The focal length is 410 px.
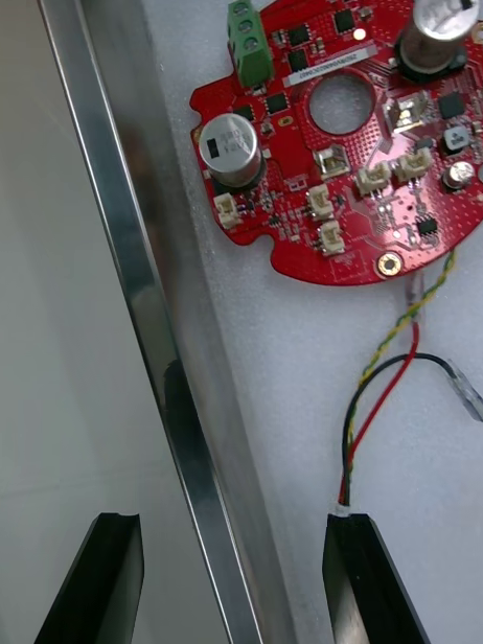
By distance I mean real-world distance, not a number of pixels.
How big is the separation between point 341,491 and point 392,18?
0.152m

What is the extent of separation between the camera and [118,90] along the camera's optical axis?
4.70 inches

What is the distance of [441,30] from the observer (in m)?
0.102

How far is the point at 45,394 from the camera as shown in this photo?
161 millimetres

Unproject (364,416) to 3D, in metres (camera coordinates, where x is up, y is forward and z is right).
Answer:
(-0.033, 0.144, 0.043)

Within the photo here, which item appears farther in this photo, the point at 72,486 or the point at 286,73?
the point at 72,486

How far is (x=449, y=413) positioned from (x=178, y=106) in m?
0.137

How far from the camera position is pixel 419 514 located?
14.8 cm

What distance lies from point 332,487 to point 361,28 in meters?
0.148

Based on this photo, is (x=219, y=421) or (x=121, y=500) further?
(x=121, y=500)

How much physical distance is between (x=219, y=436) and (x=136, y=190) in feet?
0.260

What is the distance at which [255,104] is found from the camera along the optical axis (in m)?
0.125

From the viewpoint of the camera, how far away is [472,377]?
139 mm

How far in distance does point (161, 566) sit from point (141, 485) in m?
0.037

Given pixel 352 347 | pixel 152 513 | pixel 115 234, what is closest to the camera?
pixel 115 234

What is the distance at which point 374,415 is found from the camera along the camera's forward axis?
144 mm

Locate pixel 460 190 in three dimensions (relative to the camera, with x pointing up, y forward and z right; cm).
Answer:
(3.7, 11.7, 6.2)

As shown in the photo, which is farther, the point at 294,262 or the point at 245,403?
the point at 245,403

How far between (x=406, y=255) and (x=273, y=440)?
0.077m

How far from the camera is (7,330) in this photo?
0.157 meters

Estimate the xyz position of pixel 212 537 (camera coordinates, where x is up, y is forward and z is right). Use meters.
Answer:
(-0.068, 0.129, -0.009)

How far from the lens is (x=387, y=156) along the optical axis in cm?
11.9

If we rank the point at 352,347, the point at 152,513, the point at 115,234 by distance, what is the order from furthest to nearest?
the point at 152,513 > the point at 352,347 > the point at 115,234
